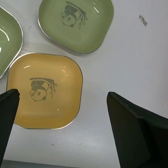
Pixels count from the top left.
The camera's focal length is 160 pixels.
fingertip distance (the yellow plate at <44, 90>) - 19.6 centimetres
